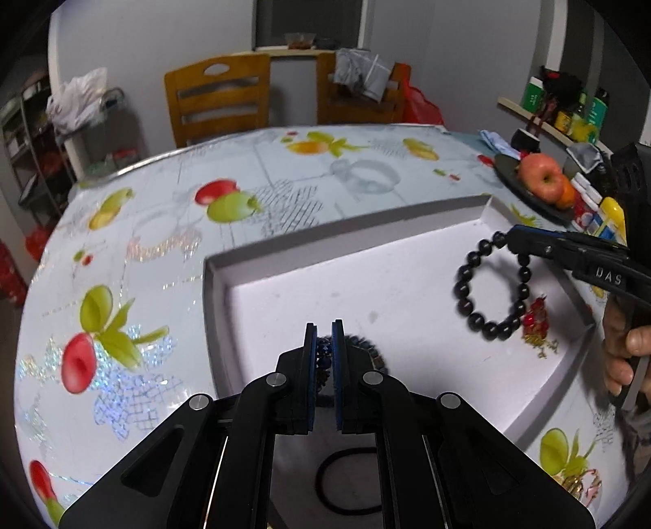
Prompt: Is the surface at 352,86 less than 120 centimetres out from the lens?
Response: Yes

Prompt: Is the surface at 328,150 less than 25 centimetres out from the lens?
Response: No

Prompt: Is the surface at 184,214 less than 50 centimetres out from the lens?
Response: Yes

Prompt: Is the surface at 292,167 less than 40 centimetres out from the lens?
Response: Yes

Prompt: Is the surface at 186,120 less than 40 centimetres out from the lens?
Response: No

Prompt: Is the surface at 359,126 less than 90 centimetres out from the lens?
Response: Yes

